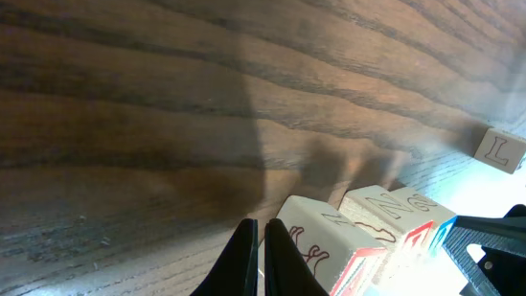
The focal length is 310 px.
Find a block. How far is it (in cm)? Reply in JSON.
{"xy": [504, 148], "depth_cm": 25.4}
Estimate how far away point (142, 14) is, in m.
0.06
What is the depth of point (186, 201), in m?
0.08
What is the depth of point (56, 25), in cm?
4.9
